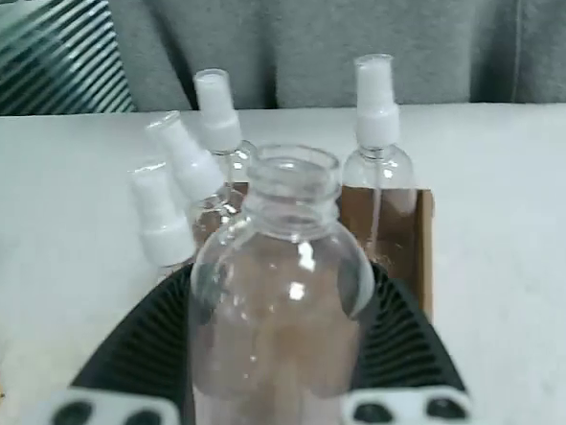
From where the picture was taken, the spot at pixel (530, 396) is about 23.4 centimetres away.
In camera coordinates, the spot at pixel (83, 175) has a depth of 52.6 centimetres.
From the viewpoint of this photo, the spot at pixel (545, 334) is 25.9 centimetres away.
